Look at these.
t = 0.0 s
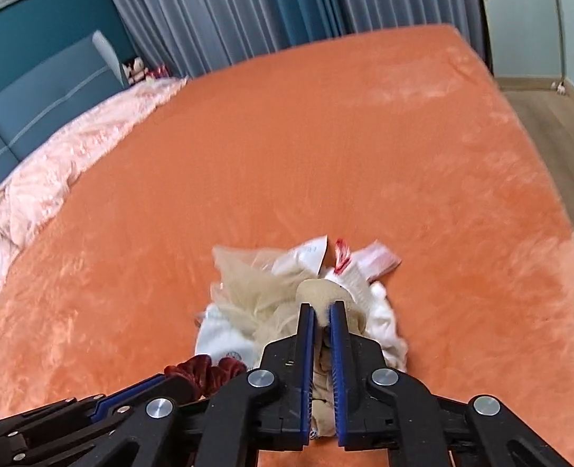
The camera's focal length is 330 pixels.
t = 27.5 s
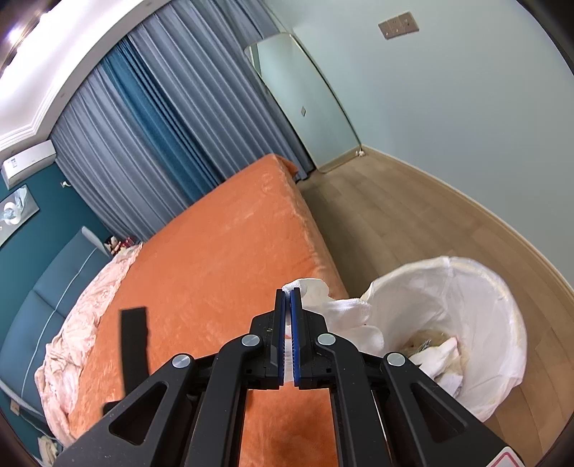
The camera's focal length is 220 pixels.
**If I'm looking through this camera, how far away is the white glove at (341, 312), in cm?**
Approximately 14.5 cm.

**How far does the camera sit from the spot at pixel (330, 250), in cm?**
The depth is 118.1 cm.

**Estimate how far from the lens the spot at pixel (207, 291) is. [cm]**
Around 60.2 cm.

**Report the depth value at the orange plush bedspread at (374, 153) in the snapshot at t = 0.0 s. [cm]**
Around 52.0 cm.

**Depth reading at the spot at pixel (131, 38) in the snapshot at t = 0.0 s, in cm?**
The camera is 197.6 cm from the spot at pixel (131, 38) in the snapshot at t = 0.0 s.

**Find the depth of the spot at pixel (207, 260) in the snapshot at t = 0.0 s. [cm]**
The camera is 48.1 cm from the spot at pixel (207, 260) in the snapshot at t = 0.0 s.

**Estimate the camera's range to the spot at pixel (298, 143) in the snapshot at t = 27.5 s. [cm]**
Close to 189.3 cm.

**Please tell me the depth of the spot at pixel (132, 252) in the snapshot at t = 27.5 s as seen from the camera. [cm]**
Around 166.1 cm.

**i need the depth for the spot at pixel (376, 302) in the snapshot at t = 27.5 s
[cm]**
The spot at pixel (376, 302) in the snapshot at t = 27.5 s sits about 30.1 cm away.

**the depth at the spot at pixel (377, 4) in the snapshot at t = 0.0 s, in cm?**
The depth is 144.9 cm.

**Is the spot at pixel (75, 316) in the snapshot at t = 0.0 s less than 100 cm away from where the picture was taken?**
yes

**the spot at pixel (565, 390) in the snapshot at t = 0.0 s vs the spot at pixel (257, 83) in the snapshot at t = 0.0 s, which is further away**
The spot at pixel (257, 83) in the snapshot at t = 0.0 s is the farther one.

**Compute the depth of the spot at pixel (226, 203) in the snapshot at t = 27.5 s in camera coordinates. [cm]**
The depth is 111.5 cm.

